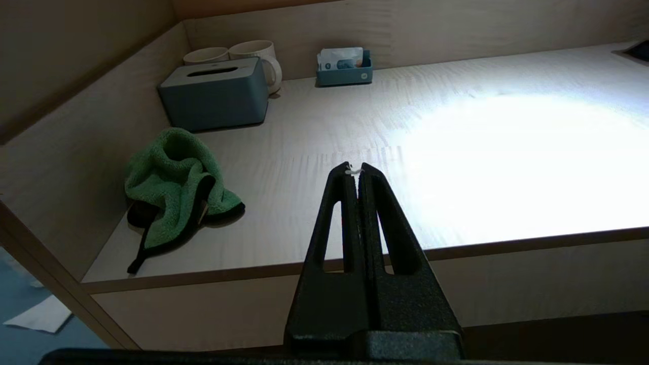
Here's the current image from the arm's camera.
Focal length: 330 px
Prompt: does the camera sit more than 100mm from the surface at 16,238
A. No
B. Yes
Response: B

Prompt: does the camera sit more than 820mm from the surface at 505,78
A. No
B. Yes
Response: A

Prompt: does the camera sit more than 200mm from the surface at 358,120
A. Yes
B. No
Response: A

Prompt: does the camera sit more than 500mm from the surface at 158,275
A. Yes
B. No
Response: B

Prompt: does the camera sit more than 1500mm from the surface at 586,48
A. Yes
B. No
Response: B

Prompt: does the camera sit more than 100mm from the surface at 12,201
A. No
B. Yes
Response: B

